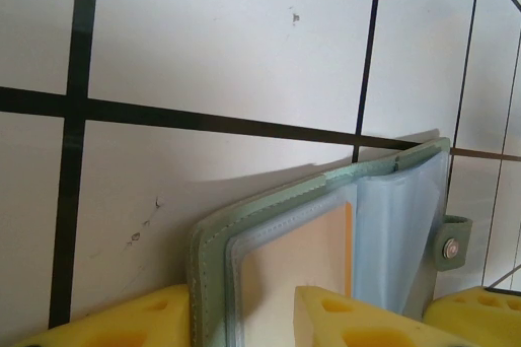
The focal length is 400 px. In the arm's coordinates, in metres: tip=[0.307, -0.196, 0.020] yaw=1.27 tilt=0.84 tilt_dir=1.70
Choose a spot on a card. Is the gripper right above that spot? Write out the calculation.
Card: pixel (307, 257)
Going straight down, the gripper lands at: (242, 302)
Gap right in the image ≈ 0.028 m
Gap up in the image ≈ 0.002 m
Image right, in the arm's axes = (cos(yaw), sin(yaw)) = (cos(1.27), sin(1.27)) = (0.296, 0.955)
Image up, in the arm's axes = (-sin(yaw), cos(yaw)) = (-0.955, 0.296)
Move = gap right × image right + gap up × image up = 0.028 × (0.296, 0.955) + 0.002 × (-0.955, 0.296) = (0.006, 0.027) m
New position = tip + move = (0.307, -0.196) + (0.006, 0.027) = (0.313, -0.169) m
Distance to move = √(0.006² + 0.027²) = 0.028 m
Lined up (within 0.02 m)? 0.028 ≥ 0.02, so no
